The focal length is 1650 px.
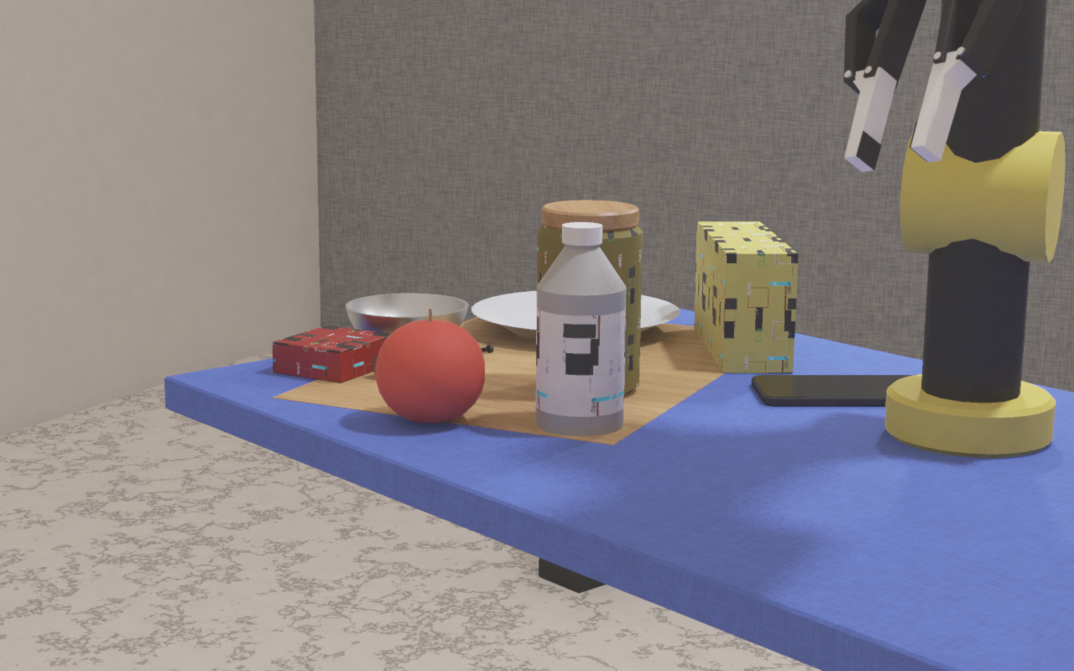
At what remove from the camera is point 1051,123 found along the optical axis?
180.12 inches

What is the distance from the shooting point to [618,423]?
1.251 m

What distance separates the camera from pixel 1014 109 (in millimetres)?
1156

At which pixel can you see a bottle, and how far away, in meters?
(581,339), 1.220 meters

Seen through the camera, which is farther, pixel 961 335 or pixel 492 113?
pixel 492 113

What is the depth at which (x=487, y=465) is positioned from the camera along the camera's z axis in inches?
45.82

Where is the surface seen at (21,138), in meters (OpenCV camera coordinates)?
(-1.410, -0.538, 4.527)

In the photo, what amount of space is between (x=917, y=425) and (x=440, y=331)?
0.358 metres

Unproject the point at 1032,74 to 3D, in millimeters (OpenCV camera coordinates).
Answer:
(346, -183, 1156)

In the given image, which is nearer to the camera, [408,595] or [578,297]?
[578,297]

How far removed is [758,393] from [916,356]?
365.2cm

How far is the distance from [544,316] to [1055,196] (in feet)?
1.246

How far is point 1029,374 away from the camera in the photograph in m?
4.734

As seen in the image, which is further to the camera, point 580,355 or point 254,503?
point 254,503

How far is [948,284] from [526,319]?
53.0 centimetres

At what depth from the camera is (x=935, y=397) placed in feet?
3.996

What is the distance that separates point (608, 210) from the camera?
4.334ft

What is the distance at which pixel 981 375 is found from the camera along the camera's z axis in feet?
3.938
